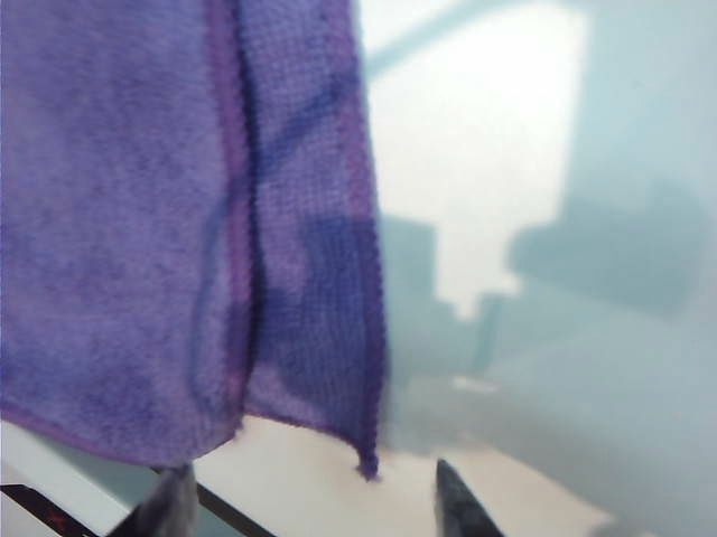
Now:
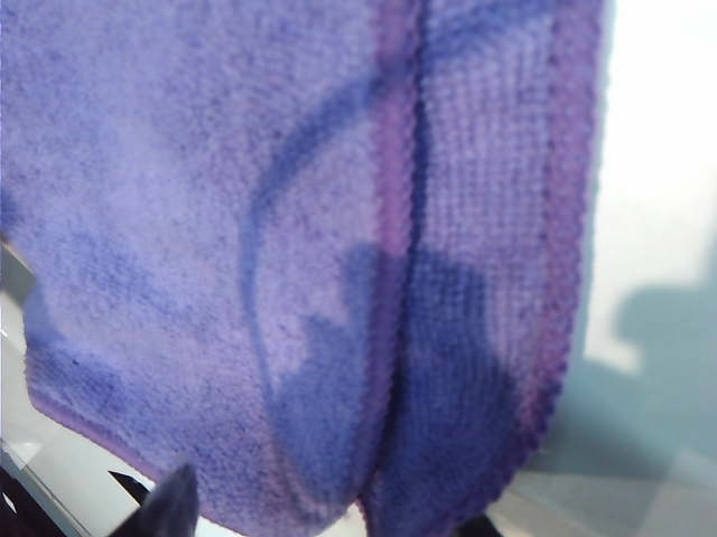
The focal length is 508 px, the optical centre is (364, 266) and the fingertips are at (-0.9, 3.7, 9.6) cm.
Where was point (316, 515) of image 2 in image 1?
[201, 424]
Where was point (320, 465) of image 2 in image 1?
[200, 376]
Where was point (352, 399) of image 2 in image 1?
[220, 312]
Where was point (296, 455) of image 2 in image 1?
[179, 376]
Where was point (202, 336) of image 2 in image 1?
[84, 290]
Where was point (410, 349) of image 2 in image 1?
[264, 261]
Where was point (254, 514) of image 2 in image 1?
[146, 439]
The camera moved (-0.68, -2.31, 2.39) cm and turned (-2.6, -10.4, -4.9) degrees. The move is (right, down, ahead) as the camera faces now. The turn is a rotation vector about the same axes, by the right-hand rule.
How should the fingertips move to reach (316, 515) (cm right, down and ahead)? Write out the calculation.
Same point in image 1: (201, 424)
Lens distortion: small
With the camera's turn undone = (201, 424) rotated by (2.6, 10.4, 4.9) degrees = (288, 383)
Parallax in y = 383 − 515 = -132 px
Pixels from centre = 383 − 266 = 117 px
Depth = (focal length × move down − pixels from centre × move ahead) ÷ parallax = (508 × (-2.31) − 117 × 2.39) ÷ (-132) = (-1173.48 − 279.63) ÷ (-132) = -1453.11 ÷ (-132) = 11.0 cm
Right of the camera = (x − centre x) × depth ÷ focal length = (316 − 364) × 11.0 ÷ 508 = -1.0 cm
Down from the camera = (y − centre y) × depth ÷ focal length = (515 − 266) × 11.0 ÷ 508 = 5.4 cm
Offset = (right, down, depth) − fingertips = (-1.0, 5.4, 11.0) − (-0.9, 3.7, 9.6) = (-0.1, 1.7, 1.4) cm
Between the fingers? no
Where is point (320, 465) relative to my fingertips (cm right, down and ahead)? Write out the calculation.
Same point in image 1: (200, 376)
Lens distortion: small
With the camera's turn undone = (200, 376) rotated by (2.6, 10.4, 4.9) degrees = (291, 338)
Parallax in y = 338 − 465 = -127 px
Pixels from centre = 338 − 266 = 72 px
Depth = (focal length × move down − pixels from centre × move ahead) ÷ parallax = (508 × (-2.31) − 72 × 2.39) ÷ (-127) = (-1173.48 − 172.08) ÷ (-127) = -1345.56 ÷ (-127) = 10.6 cm
Right of the camera = (x − centre x) × depth ÷ focal length = (320 − 364) × 10.6 ÷ 508 = -0.9 cm
Down from the camera = (y − centre y) × depth ÷ focal length = (465 − 266) × 10.6 ÷ 508 = 4.2 cm
Offset = (right, down, depth) − fingertips = (-0.9, 4.2, 10.6) − (-0.9, 3.7, 9.6) = (0.0, 0.5, 1.0) cm
Between the fingers? maybe
